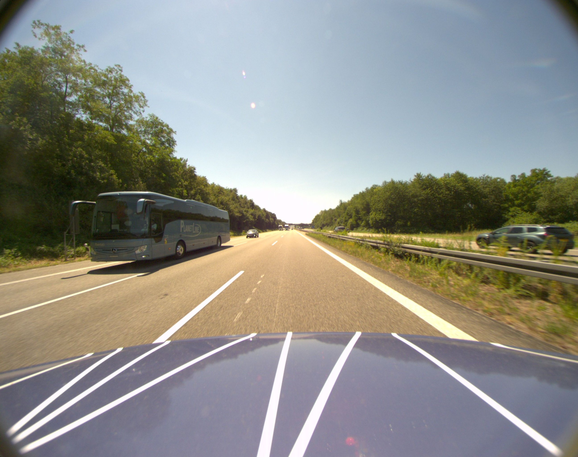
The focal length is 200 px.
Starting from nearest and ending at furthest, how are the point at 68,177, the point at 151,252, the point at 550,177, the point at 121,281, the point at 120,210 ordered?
1. the point at 121,281
2. the point at 151,252
3. the point at 120,210
4. the point at 68,177
5. the point at 550,177

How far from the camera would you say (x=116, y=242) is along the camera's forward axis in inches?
341

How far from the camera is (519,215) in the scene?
49173 mm

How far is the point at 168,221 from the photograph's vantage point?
399 inches

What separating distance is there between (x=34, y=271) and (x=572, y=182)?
72.6 m

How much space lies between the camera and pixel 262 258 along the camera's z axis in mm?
11588

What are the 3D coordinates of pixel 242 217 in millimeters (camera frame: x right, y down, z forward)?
(-16289, -4427, 68660)

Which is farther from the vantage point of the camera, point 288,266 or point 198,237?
point 198,237

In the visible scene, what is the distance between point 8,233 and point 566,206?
263ft

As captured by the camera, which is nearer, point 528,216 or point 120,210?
point 120,210

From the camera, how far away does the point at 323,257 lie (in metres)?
11.0

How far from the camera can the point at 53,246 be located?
13730 millimetres

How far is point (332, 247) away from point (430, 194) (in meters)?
58.0

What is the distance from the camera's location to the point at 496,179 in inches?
2199

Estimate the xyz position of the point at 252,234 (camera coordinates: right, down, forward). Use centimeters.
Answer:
(-676, 63, 3699)

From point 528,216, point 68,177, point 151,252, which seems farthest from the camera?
point 528,216

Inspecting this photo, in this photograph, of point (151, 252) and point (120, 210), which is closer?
point (151, 252)

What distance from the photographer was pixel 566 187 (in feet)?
137

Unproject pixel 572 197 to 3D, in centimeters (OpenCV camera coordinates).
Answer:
(5362, -630, 3848)

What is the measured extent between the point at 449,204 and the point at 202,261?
67.4 meters

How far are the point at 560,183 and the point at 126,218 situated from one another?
74.9 metres

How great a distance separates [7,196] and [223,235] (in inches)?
529

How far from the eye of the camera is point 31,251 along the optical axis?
1216 centimetres
